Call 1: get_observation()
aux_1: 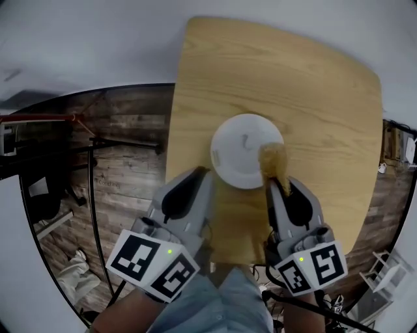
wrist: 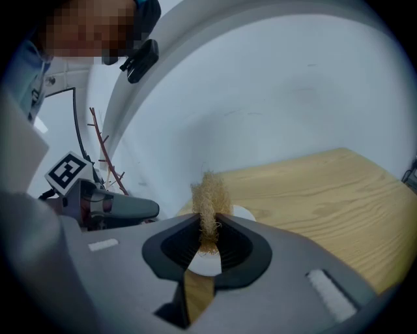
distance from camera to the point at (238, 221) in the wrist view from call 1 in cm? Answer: 8.2 cm
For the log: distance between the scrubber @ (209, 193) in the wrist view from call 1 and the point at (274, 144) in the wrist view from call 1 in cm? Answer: 34.5 cm
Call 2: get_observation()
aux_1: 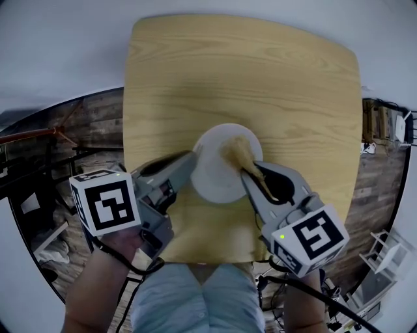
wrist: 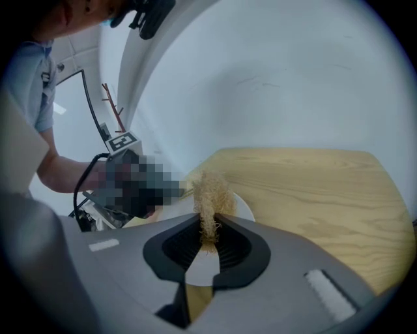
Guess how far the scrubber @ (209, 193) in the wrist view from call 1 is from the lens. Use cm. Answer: 11.5 cm
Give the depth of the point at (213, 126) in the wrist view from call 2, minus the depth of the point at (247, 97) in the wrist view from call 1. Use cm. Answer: 11.4 cm
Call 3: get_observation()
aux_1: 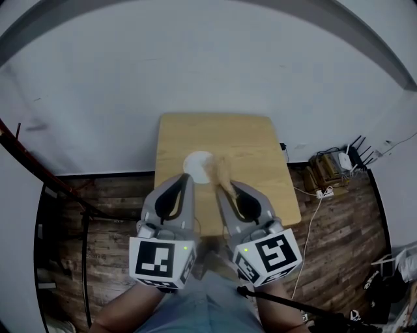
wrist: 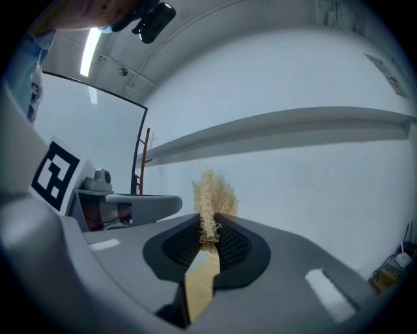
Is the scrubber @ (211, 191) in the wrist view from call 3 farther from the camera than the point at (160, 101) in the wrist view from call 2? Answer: No
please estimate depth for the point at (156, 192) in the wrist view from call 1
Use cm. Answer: 86.0 cm
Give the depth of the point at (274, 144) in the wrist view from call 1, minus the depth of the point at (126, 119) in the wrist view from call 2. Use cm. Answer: -85.2 cm
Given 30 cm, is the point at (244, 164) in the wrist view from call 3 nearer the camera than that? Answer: No
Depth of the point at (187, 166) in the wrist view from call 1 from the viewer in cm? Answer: 55.1 cm
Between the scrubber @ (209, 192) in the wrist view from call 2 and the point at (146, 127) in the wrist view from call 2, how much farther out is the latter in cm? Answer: 79.1 cm
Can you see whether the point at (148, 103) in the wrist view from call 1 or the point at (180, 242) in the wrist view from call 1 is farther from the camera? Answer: The point at (148, 103) in the wrist view from call 1
